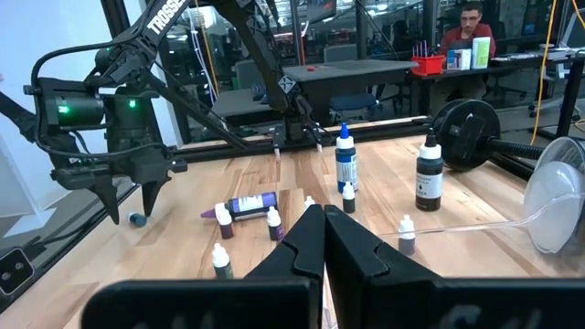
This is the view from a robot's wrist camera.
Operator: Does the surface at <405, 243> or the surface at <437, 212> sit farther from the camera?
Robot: the surface at <437, 212>
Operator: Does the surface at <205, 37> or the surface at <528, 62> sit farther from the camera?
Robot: the surface at <205, 37>
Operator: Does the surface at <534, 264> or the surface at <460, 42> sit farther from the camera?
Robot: the surface at <460, 42>
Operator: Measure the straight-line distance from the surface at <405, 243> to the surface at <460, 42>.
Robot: Roughly 8.2 feet.
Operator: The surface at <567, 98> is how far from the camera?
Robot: Approximately 9.0 feet.
